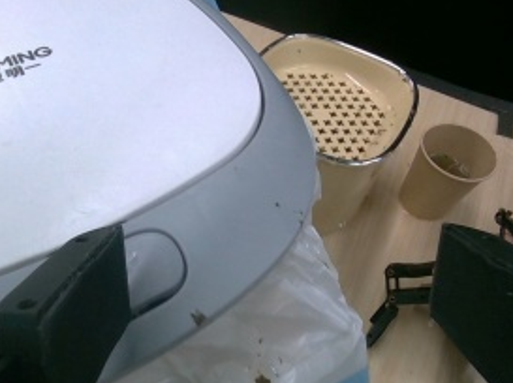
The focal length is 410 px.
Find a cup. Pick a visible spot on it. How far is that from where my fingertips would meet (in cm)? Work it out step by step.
Where the fingertips would meet: pixel (275, 248), depth ≈ 11.4 cm
Cup: pixel (455, 160), depth ≈ 42.0 cm
Forward = object depth - fingertip depth = 42.0 - 11.4 = 30.6 cm
Right of the fingertips ≈ 21.3 cm
Down from the fingertips ≈ -7.1 cm
Total distance = √(forward² + right² + down²) = √(30.6² + 21.3² + (-7.1)²) = 38.0 cm
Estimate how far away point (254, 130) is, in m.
0.145
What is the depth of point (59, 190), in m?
0.110
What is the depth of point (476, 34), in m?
1.142
